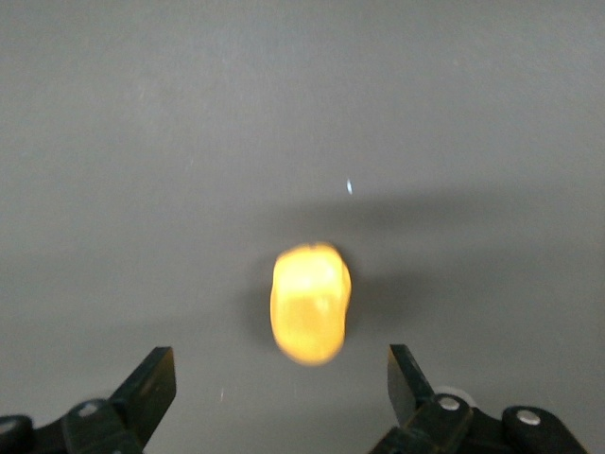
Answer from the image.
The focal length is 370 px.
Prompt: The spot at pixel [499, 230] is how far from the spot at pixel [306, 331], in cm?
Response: 17.9

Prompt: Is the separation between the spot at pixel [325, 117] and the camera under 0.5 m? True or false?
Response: True.

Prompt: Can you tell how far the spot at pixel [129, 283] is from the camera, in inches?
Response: 12.1

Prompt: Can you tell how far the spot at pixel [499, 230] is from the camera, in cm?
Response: 30.0

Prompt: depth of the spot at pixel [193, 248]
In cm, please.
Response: 30.1

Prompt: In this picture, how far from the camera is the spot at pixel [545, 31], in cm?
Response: 26.9

